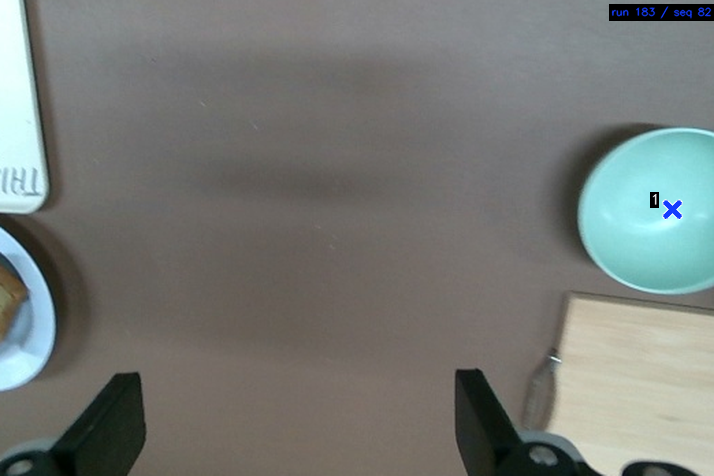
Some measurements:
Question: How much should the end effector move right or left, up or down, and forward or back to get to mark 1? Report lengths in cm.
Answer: Right 29.7 cm, up 0.8 cm and forward 27.9 cm

